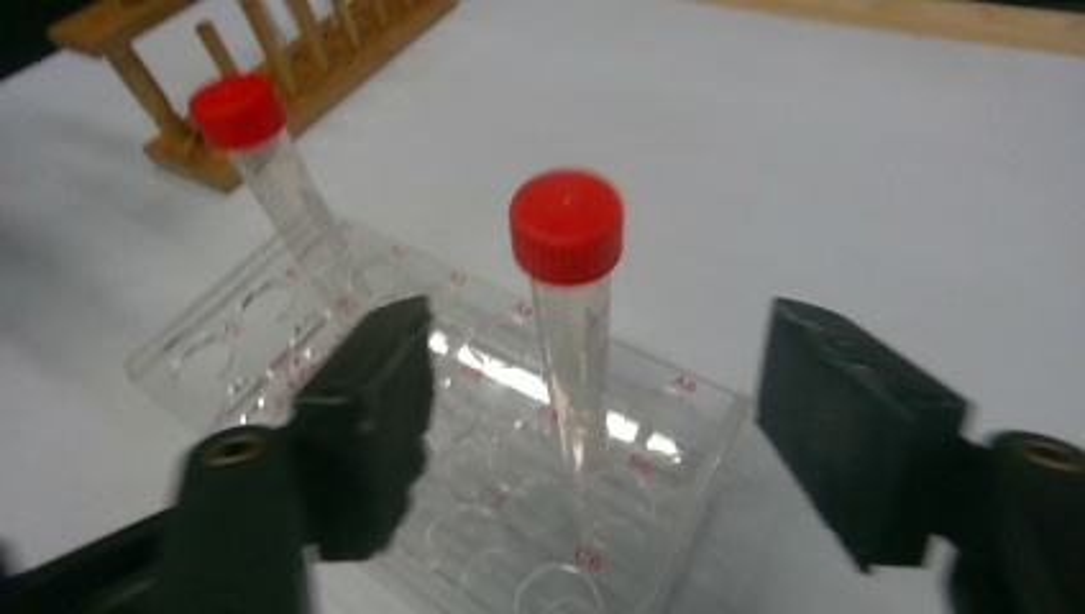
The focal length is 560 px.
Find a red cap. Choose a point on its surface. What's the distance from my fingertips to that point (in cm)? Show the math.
Where the fingertips would meet: at (585, 338), depth ~ 11.2 cm
Red cap: at (566, 203), depth ~ 9.9 cm
Ahead = object depth - fingertip depth = 9.9 - 11.2 = -1.3 cm
Right of the fingertips ~ -0.4 cm
Down from the fingertips ~ -2.5 cm
Total distance = sqrt(ahead**2 + right**2 + down**2) = sqrt((-1.3)**2 + (-0.4)**2 + (-2.5)**2) = 2.8 cm
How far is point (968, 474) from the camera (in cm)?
6.5
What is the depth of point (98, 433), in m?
0.229
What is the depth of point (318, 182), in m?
0.316
